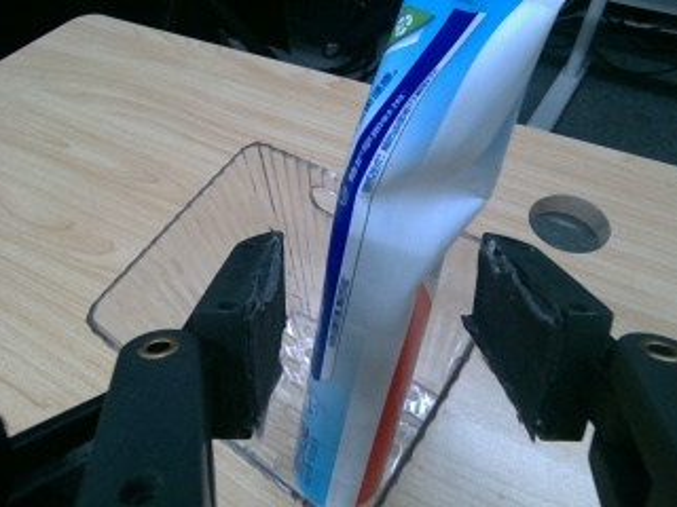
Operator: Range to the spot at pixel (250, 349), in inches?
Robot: 2.9
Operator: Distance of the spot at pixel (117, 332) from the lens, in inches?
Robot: 6.2
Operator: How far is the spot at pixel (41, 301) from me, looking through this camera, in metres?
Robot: 0.283
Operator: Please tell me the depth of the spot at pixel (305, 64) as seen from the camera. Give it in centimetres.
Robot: 145.6
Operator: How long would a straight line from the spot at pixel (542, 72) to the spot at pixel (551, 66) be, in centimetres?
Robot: 4.9
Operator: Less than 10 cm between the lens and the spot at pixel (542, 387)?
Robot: yep
